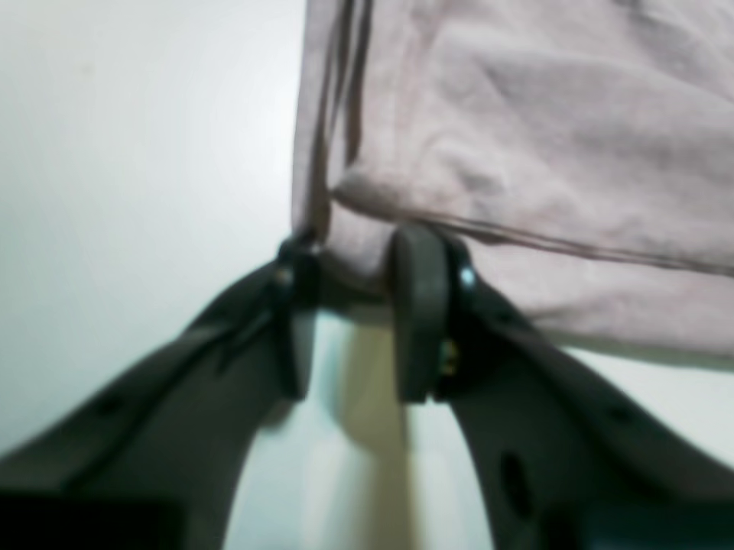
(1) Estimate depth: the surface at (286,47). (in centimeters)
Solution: Its depth is about 12.3 cm.
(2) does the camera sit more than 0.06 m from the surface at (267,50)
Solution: Yes.
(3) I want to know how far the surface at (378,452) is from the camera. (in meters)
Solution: I'd say 0.120 m.
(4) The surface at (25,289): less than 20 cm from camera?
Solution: Yes.
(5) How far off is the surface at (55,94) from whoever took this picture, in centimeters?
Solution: 10.7 cm, roughly.
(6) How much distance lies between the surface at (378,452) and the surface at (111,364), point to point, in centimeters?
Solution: Close to 7.6 cm.
